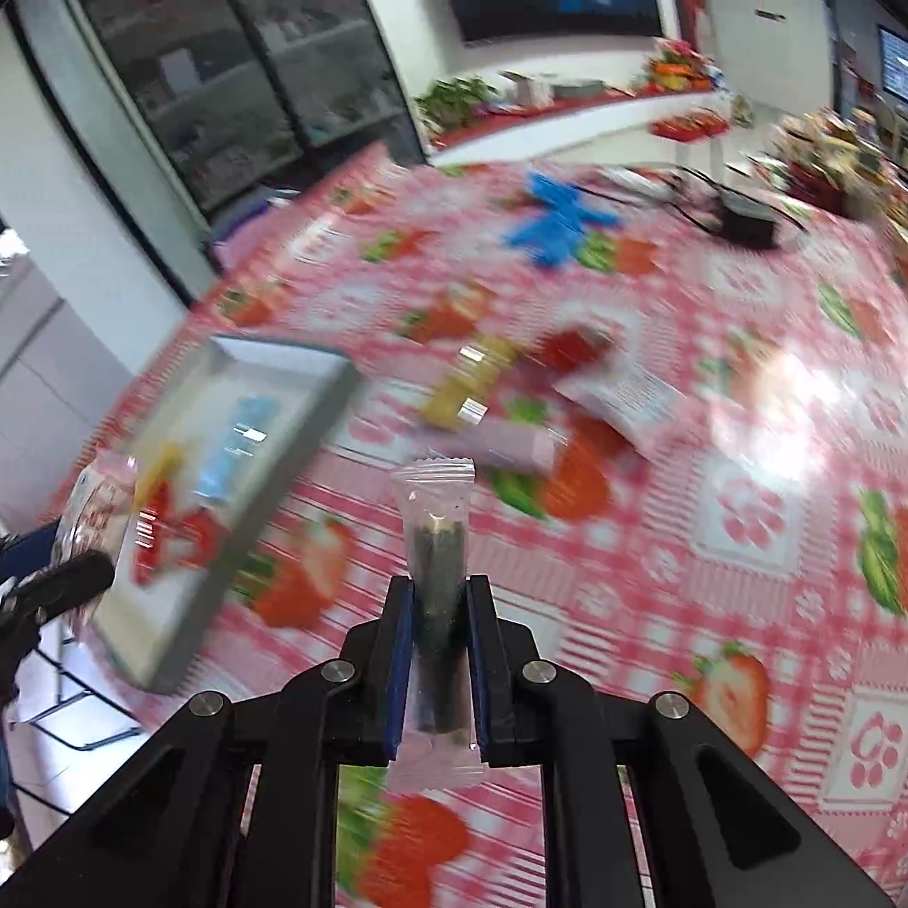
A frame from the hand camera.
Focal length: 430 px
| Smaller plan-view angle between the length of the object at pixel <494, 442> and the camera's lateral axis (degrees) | 20 |
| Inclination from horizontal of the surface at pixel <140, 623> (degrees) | 1 |
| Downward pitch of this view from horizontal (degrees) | 54 |
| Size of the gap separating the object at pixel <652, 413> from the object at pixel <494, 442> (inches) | 1 |
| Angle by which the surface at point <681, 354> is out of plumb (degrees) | 90 |
